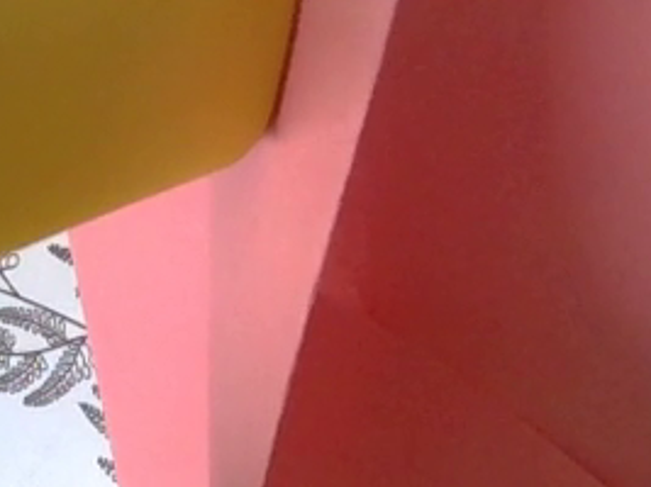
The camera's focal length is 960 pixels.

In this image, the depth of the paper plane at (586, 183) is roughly nine centimetres.
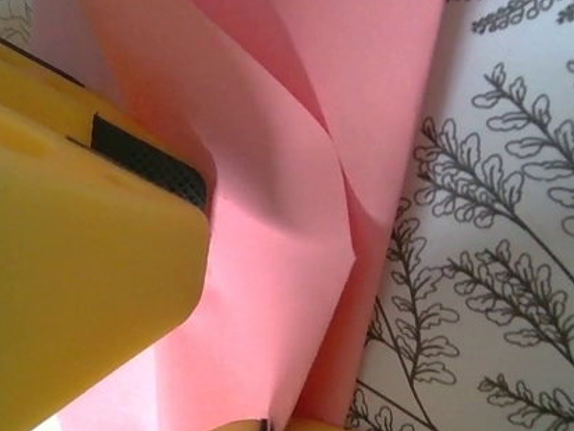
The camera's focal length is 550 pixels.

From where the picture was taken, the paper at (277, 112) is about eight centimetres away.
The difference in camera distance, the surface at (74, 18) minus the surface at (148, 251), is five centimetres.
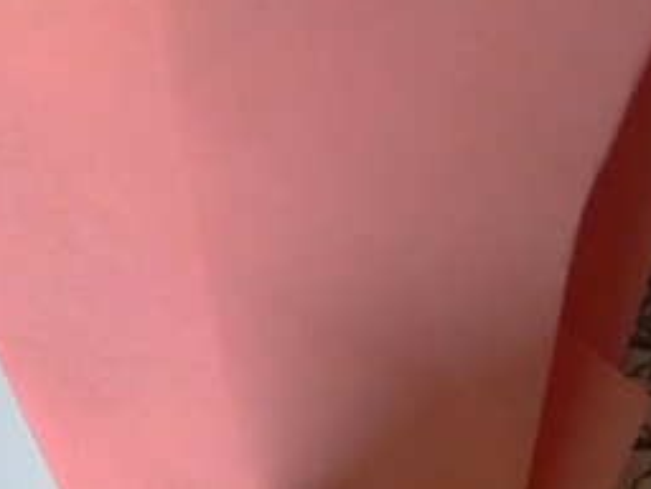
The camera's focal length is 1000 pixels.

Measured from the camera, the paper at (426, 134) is seven centimetres away.
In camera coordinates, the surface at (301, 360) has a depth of eight centimetres.
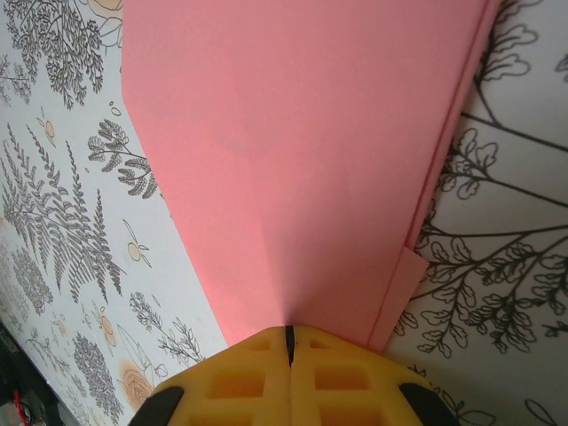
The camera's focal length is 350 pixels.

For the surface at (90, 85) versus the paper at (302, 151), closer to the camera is the paper at (302, 151).
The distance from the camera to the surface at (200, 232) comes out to eleven centimetres.
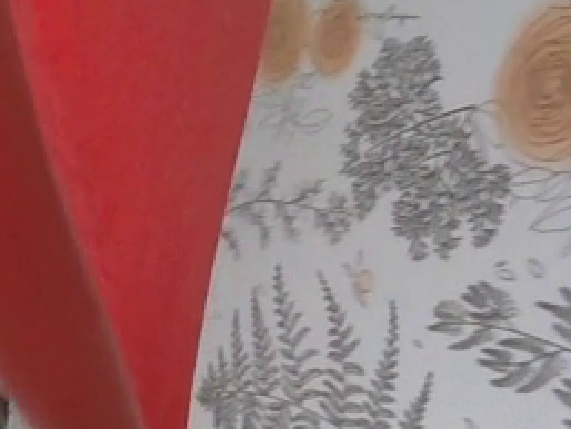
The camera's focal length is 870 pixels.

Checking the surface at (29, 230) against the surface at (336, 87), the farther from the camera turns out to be the surface at (336, 87).
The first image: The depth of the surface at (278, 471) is ten centimetres.
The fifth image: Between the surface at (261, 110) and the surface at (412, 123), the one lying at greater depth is the surface at (261, 110).
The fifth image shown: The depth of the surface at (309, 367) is thirty-one centimetres.
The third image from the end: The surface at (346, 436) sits eight centimetres from the camera.
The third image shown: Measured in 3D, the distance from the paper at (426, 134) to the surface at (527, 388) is two centimetres.
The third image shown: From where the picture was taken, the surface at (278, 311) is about eight centimetres away.
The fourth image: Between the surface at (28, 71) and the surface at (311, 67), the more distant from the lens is the surface at (28, 71).
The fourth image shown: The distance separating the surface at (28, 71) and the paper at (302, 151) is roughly fifteen centimetres.
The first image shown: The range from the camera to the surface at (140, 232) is twelve centimetres.
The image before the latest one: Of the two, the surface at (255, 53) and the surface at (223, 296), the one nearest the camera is the surface at (255, 53).
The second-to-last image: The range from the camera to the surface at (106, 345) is nineteen centimetres.
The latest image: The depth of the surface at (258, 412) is thirty-four centimetres.
